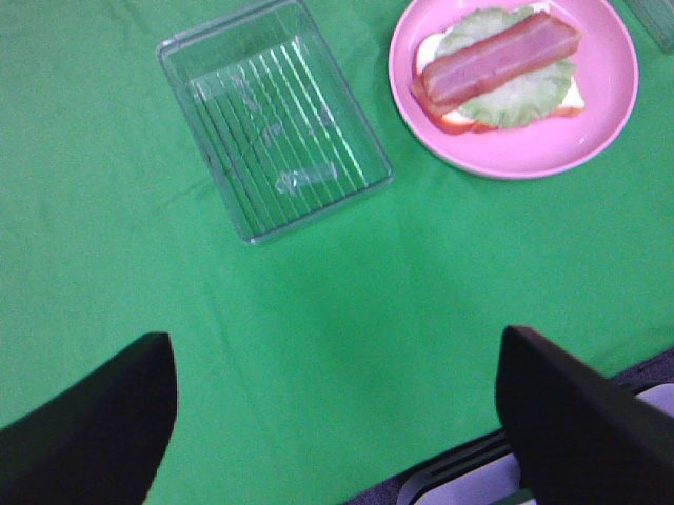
Distance between the spot at pixel (572, 324) and the spot at pixel (73, 204) please
Measure in mm.
435 millimeters
Who is nearer to the camera, the spot at pixel (90, 379) or the spot at pixel (73, 204)?
the spot at pixel (90, 379)
Find the real distance, not the image one, between the spot at pixel (501, 396) and the spot at pixel (90, 379). Measure in mm.
86 millimeters
How long would a straight line from the spot at pixel (221, 475) to the spot at pixel (133, 359) be, in mm?
351 millimeters
Would you say the spot at pixel (133, 359) or the spot at pixel (572, 324) is farther from the camera?
the spot at pixel (572, 324)
